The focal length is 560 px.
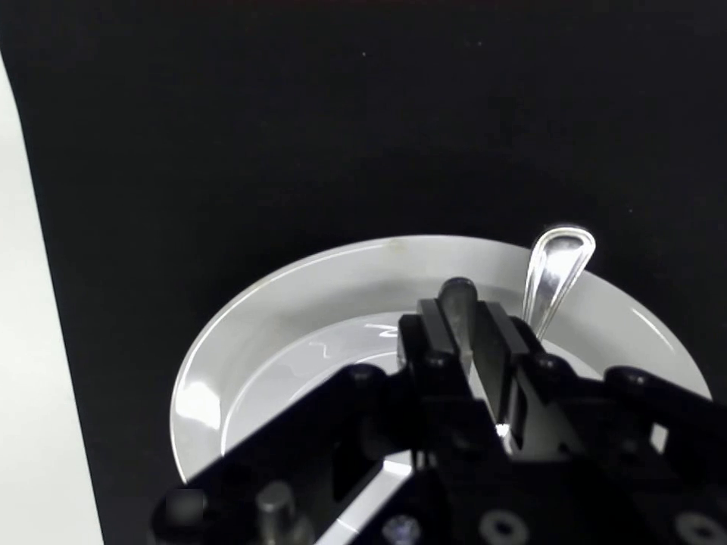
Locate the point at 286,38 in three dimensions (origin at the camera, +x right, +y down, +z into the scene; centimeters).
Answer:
(-2.7, -8.2, 19.5)

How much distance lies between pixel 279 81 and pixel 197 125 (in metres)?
0.04

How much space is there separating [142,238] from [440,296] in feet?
0.45

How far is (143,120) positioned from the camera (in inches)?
8.58

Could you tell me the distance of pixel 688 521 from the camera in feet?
0.25

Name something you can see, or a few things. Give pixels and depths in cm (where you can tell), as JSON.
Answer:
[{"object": "fork", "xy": [560, 261], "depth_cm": 18.5}, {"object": "silver knife", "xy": [460, 292]}, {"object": "black mat", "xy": [260, 135], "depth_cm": 21.3}]

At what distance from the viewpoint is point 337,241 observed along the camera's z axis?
0.23 meters

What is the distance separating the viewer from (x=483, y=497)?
8.0cm

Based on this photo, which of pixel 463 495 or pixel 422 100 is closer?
pixel 463 495

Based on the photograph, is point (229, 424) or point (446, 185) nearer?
point (446, 185)

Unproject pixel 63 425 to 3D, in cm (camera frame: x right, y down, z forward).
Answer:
(-16.9, 8.7, 31.4)

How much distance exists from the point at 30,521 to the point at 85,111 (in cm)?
29.2

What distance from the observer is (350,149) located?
0.21m

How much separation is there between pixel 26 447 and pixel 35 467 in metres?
0.02

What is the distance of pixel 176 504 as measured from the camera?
0.09 m

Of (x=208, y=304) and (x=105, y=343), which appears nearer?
(x=208, y=304)

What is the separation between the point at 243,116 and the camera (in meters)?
0.21

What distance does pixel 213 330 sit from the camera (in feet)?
0.78
